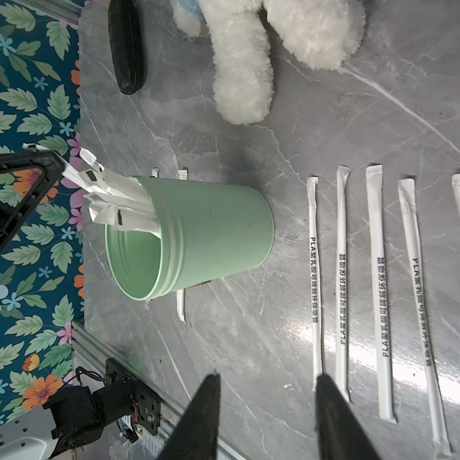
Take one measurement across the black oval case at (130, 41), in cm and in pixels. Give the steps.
Real span ≈ 6.2 cm
Opposite edges: (109, 44), (144, 40)
Span in the image = √((144 - 109)² + (44 - 40)²) = 35 px
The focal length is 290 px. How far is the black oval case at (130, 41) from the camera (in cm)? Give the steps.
Depth = focal length × real span / span in the image = 290 × 6.2 / 35 = 51.4 cm
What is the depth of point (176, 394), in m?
0.51
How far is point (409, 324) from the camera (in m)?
0.27
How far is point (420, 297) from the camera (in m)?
0.26
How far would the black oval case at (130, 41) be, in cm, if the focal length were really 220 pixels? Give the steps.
Depth = focal length × real span / span in the image = 220 × 6.2 / 35 = 39.0 cm
